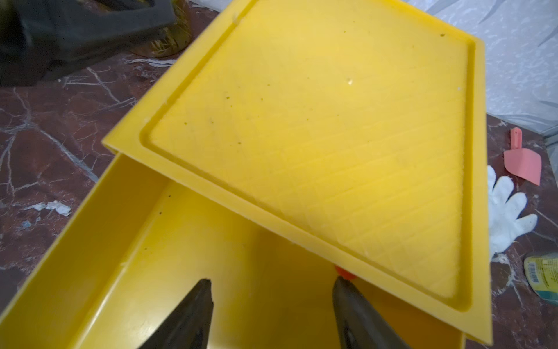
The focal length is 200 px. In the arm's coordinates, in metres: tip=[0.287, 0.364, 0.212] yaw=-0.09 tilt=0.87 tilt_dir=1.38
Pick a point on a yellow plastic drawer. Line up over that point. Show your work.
Yellow plastic drawer: at (314, 117)
Where the gripper would land: (266, 280)
Gap right in the image ≈ 0.021 m
Gap up in the image ≈ 0.081 m
Image right, in the arm's axes = (cos(yaw), sin(yaw)) = (cos(-0.09), sin(-0.09)) = (0.996, -0.090)
Image up, in the arm's axes = (-sin(yaw), cos(yaw)) = (0.090, 0.996)
Move = gap right * image right + gap up * image up = 0.021 * (0.996, -0.090) + 0.081 * (0.090, 0.996) = (0.028, 0.079) m
New position = tip + move = (0.287, 0.364) + (0.028, 0.079) = (0.315, 0.443) m
Length of the move = sqrt(0.028^2 + 0.079^2) = 0.084 m
Lined up to begin with (within 0.02 m)? 0.084 >= 0.02, so no
